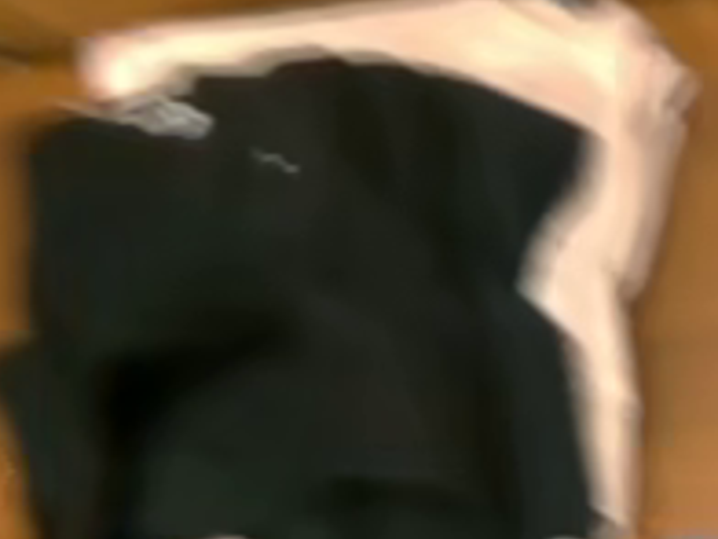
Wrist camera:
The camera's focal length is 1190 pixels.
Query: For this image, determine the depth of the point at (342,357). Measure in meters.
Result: 0.403 meters
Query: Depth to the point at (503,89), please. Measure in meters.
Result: 0.469 meters
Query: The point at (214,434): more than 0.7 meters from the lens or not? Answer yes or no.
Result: No
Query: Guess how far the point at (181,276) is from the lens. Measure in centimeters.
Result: 42.6 centimeters
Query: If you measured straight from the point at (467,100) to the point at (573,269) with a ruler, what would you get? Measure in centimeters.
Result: 7.7 centimeters
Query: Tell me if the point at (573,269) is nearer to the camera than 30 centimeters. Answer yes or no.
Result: No
